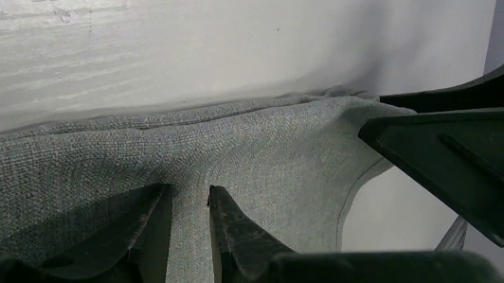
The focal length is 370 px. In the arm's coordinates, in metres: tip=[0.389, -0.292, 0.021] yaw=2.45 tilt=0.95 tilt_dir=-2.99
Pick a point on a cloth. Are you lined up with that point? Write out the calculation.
Cloth: pixel (18, 193)
Spot straight below the gripper: (181, 188)
Gap right in the picture: about -0.063 m
Gap up in the picture: about 0.013 m
Picture right, in the arm's axes = (cos(yaw), sin(yaw)) = (cos(2.45), sin(2.45)) = (-0.770, 0.638)
Picture up, in the arm's axes = (-sin(yaw), cos(yaw)) = (-0.638, -0.770)
Move = gap right * picture right + gap up * picture up = -0.063 * (-0.770, 0.638) + 0.013 * (-0.638, -0.770) = (0.040, -0.050) m
New position = tip + move = (0.389, -0.292) + (0.040, -0.050) = (0.429, -0.342) m
Distance to move = sqrt(0.040^2 + (-0.050)^2) = 0.064 m
Lined up (within 0.02 m)? 0.064 >= 0.02, so no
